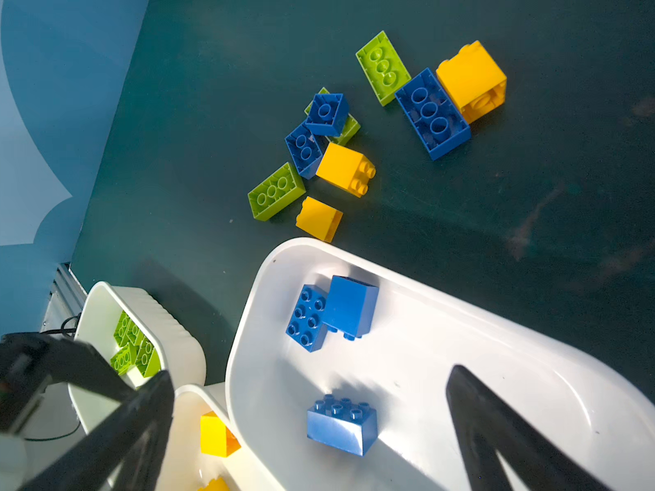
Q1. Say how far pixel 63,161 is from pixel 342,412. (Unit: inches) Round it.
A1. Close to 30 in.

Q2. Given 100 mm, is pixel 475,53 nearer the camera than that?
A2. No

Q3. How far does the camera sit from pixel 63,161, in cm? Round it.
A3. I'd say 56 cm.

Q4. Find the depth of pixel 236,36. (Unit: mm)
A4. I'd say 390 mm.

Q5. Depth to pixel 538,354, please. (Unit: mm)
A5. I'd say 193 mm.

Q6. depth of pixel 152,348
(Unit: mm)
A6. Estimated at 374 mm.

